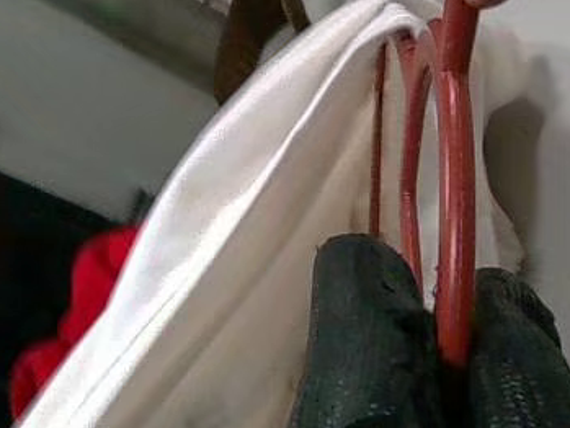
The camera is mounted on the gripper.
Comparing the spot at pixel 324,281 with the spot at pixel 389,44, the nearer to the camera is the spot at pixel 324,281.
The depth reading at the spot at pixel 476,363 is 69 mm.
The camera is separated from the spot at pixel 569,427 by 60 mm.
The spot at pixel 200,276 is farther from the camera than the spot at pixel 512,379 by 86 mm.
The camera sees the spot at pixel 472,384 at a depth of 68 mm.
